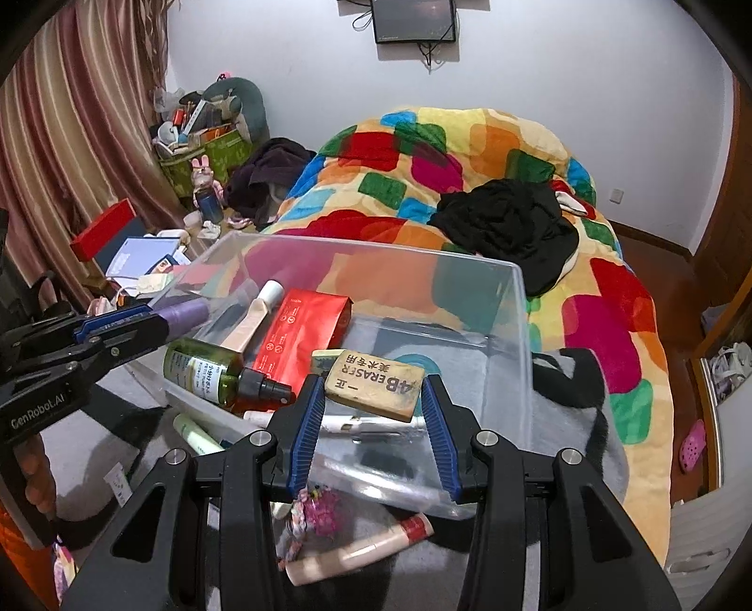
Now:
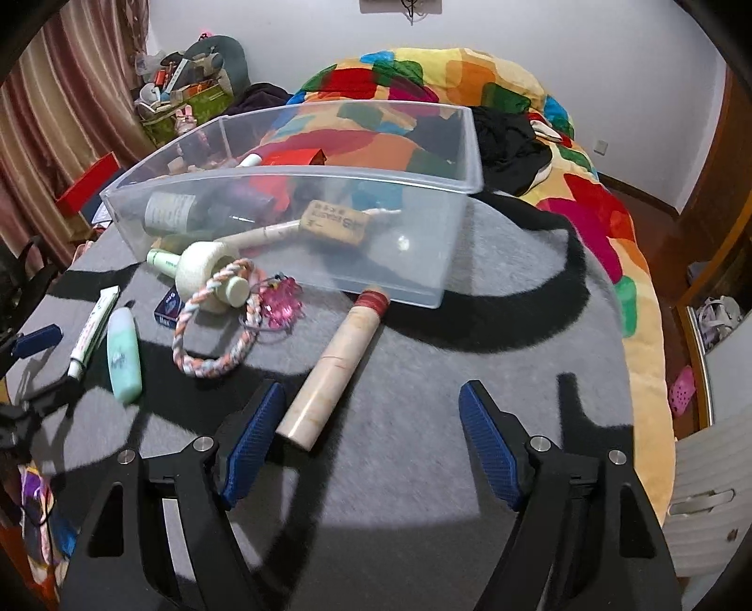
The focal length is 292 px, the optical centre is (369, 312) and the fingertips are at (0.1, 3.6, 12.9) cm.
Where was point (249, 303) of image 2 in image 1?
[293, 513]
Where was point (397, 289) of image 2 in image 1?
[438, 504]
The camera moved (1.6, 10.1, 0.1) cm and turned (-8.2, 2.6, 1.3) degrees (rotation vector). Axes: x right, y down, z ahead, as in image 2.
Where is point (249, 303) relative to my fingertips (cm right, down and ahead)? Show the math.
Match in image 1: (293, 513)
Lens distortion: too large to triangulate
Depth ~ 14.6 cm
Right of the camera ~ -6.4 cm
Down from the camera ~ -0.5 cm
From the fingertips = (right, down, depth) - fingertips = (-6.4, -0.5, 14.6) - (0.1, 3.6, 12.9) = (-6.5, -4.1, 1.7) cm
If I closed now, would that point be between the fingertips? no
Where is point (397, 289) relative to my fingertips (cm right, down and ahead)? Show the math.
Match in image 1: (438, 504)
Lens distortion: too large to triangulate
Depth ~ 14.5 cm
Right of the camera = (x - centre x) * depth / focal length = (397 - 369) * 14.5 / 292 = 1.4 cm
Down from the camera = (y - centre y) * depth / focal length = (289 - 312) * 14.5 / 292 = -1.1 cm
From the fingertips = (right, down, depth) - fingertips = (1.4, -1.1, 14.5) - (0.1, 3.6, 12.9) = (1.3, -4.7, 1.6) cm
If I closed now, would that point be between the fingertips? no
